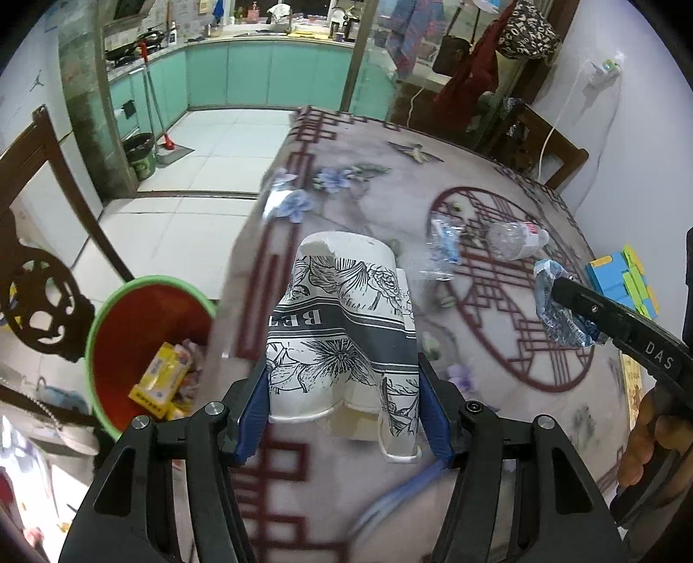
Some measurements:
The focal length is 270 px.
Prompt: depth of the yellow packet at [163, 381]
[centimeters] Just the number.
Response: 36.8

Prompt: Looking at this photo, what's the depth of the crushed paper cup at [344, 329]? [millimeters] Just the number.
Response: 94

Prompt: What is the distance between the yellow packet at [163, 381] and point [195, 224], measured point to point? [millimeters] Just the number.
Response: 1062

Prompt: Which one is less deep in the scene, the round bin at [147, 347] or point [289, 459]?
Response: point [289, 459]

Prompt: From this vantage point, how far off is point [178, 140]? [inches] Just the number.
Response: 62.9

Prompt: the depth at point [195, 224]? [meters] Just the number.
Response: 1.201

